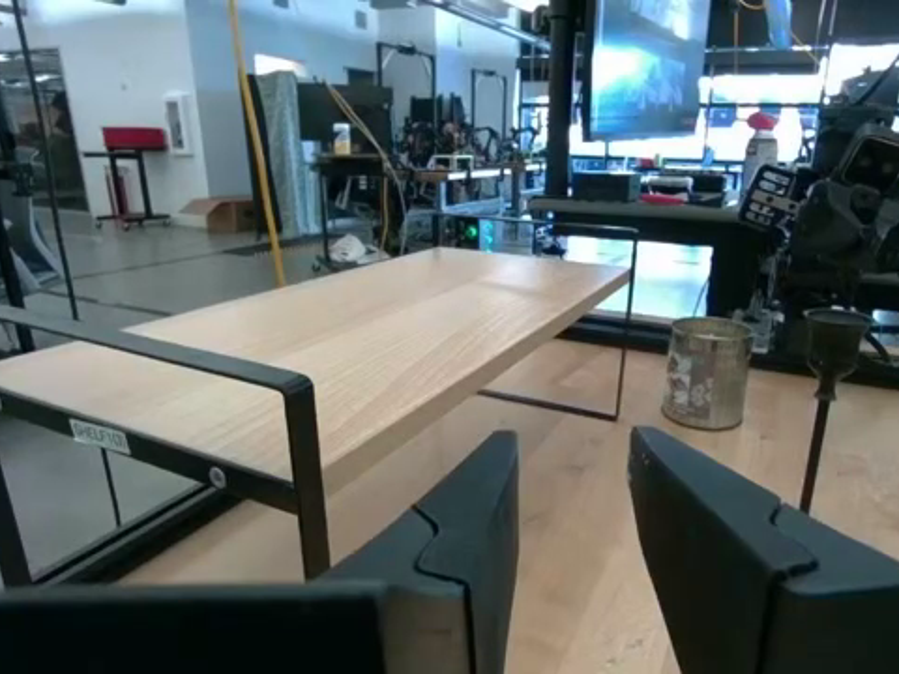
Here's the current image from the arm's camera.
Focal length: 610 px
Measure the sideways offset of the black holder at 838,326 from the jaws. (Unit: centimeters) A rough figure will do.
15 cm right

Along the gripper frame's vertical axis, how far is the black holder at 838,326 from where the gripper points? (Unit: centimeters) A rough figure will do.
4 cm down

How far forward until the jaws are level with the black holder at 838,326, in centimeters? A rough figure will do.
about 19 cm

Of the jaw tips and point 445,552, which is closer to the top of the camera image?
the jaw tips

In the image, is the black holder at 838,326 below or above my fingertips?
above

